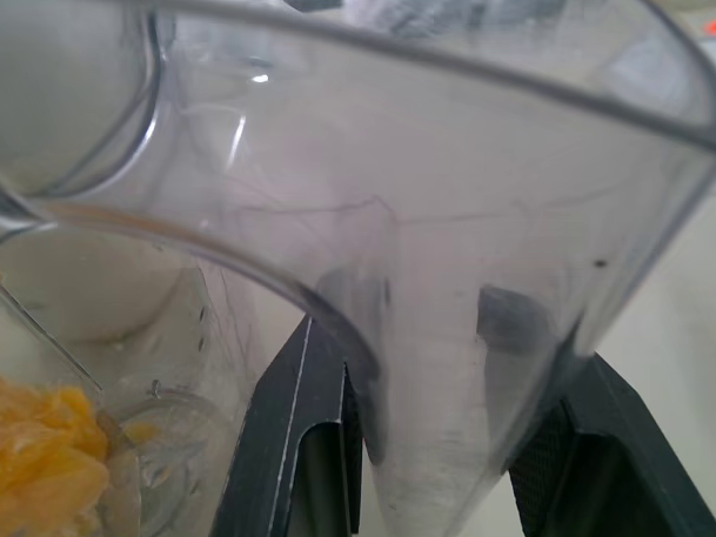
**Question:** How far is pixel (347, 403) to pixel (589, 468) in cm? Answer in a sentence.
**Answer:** I get 3cm.

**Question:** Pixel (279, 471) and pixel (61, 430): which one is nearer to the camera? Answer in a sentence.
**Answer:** That's pixel (279, 471).

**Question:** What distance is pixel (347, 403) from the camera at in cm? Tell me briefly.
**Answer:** 7cm.

